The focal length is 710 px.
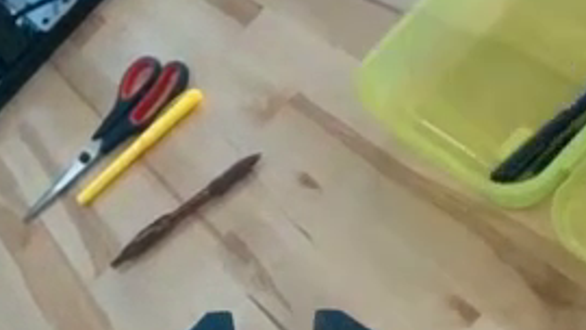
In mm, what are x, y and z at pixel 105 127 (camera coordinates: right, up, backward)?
(-165, 33, -609)

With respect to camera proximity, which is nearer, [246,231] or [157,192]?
[246,231]

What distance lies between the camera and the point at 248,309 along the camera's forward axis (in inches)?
18.02

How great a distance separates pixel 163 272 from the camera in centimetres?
50.5

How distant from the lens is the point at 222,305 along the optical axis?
1.536 feet

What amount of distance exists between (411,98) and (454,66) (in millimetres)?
35

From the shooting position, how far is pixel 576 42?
456 millimetres

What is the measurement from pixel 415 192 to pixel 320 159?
77mm

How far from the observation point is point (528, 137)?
435 mm

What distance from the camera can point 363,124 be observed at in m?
0.50

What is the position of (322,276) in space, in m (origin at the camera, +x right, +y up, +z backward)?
(0.017, -0.071, -0.447)

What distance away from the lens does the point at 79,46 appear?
711 mm

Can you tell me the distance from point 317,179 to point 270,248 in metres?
0.06

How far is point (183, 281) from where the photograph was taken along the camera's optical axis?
49.5 centimetres

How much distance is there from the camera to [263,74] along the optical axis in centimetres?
56.7

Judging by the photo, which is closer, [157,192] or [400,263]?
[400,263]

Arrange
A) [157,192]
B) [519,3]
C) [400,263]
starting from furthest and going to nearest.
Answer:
1. [157,192]
2. [519,3]
3. [400,263]

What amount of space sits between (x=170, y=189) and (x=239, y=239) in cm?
8.8

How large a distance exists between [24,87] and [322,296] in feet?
1.44

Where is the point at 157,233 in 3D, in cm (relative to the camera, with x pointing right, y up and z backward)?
(-10.3, -5.2, -52.5)

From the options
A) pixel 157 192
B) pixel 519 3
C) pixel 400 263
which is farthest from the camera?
pixel 157 192

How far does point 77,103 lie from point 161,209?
186 millimetres
